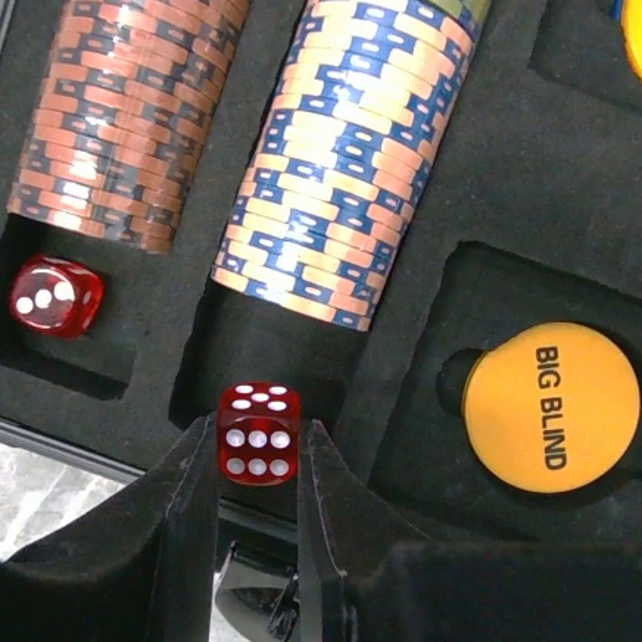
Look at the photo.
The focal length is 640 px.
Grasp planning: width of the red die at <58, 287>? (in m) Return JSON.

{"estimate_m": 0.021}

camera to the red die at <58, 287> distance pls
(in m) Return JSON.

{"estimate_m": 0.160}

